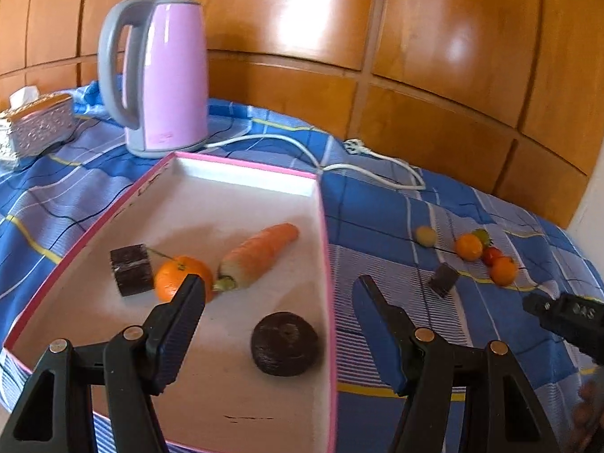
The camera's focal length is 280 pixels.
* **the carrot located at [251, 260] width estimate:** 1in.
